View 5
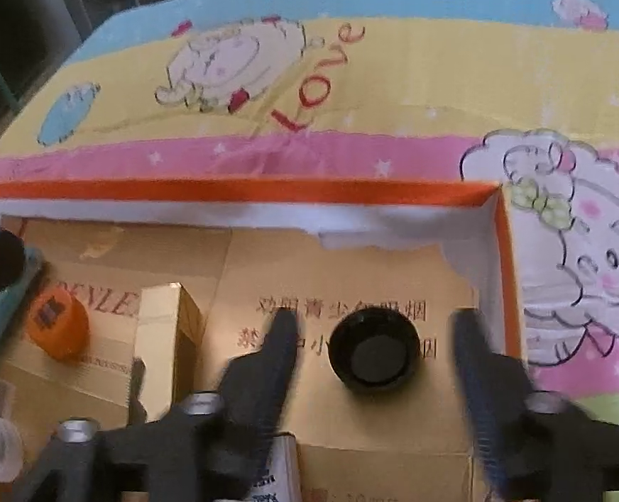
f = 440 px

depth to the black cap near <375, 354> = 14.1 cm
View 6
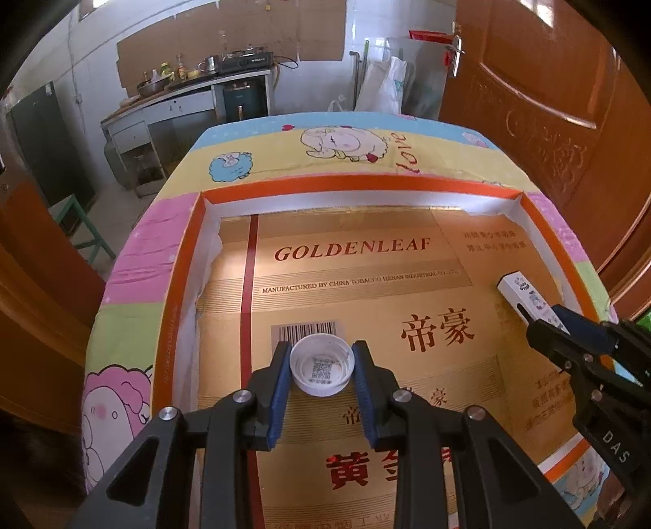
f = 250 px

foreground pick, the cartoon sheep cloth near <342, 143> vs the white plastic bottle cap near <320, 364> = the white plastic bottle cap
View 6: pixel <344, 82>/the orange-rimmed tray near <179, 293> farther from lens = pixel <344, 82>
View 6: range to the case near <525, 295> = 12.4 cm
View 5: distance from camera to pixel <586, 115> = 19.5 cm
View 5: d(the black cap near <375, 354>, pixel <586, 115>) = 17.6 cm
